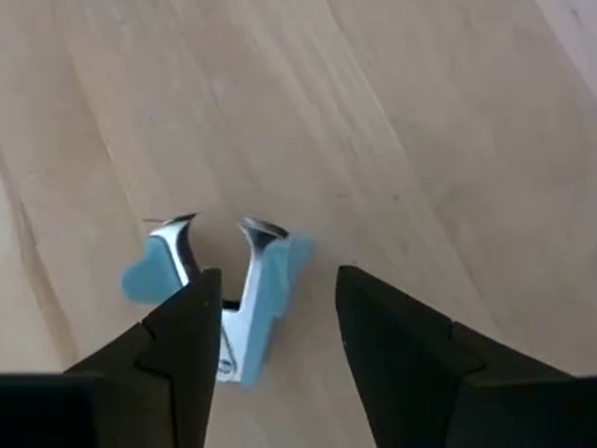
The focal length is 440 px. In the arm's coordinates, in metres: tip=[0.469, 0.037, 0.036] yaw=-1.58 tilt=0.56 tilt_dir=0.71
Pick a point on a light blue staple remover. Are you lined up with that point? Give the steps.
Light blue staple remover: pixel (254, 317)
Where the gripper would land: (289, 280)
Error right in the image ≈ -0.011 m
Error up in the image ≈ -0.011 m
Image right, in the arm's axes = (cos(yaw), sin(yaw)) = (cos(-1.58), sin(-1.58)) = (-0.009, -1.000)
Image up, in the arm's axes = (-sin(yaw), cos(yaw)) = (1.000, -0.009)
Move = error right × image right + error up × image up = -0.011 × (-0.009, -1.000) + (-0.011) × (1.000, -0.009) = (-0.011, 0.011) m
New position = tip + move = (0.469, 0.037) + (-0.011, 0.011) = (0.458, 0.048) m
Length of the move = √((-0.011)² + 0.011²) = 0.016 m
Lined up (within 0.02 m)? 0.016 < 0.02, so yes
